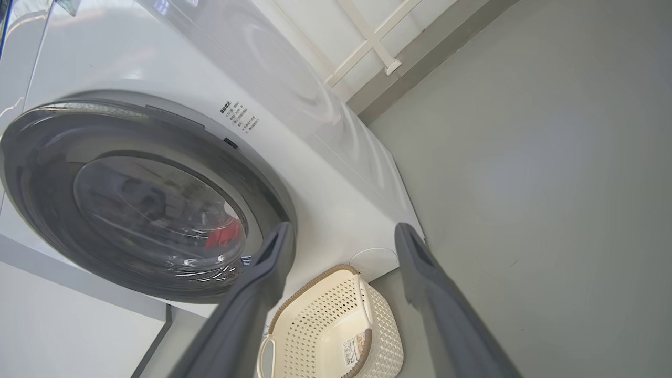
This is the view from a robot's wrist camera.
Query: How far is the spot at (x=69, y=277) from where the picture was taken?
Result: The spot at (x=69, y=277) sits about 49.0 in away.
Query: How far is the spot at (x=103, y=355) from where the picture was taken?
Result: The spot at (x=103, y=355) sits about 52.0 in away.
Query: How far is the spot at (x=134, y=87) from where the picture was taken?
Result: The spot at (x=134, y=87) sits about 12.0 in away.
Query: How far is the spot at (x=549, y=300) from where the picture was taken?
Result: The spot at (x=549, y=300) sits about 13.9 in away.
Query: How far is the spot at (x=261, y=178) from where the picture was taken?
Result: The spot at (x=261, y=178) sits about 13.7 in away.
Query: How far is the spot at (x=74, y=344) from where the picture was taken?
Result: The spot at (x=74, y=344) sits about 49.5 in away.
